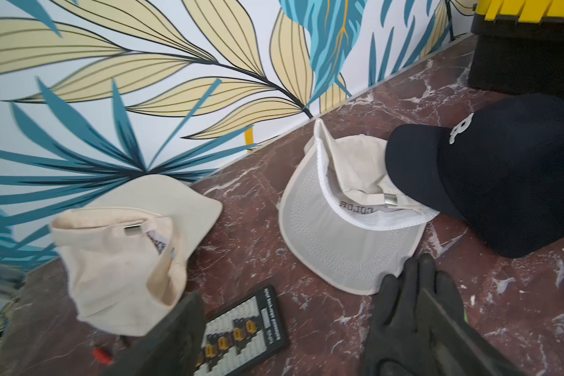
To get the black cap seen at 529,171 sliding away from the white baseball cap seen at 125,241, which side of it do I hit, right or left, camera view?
Left

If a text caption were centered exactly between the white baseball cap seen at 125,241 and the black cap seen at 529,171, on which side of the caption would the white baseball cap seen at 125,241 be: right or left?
Left

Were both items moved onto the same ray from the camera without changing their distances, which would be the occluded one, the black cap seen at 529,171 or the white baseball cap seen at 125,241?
The white baseball cap

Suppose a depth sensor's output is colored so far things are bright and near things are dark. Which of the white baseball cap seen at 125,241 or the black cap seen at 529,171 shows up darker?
The black cap

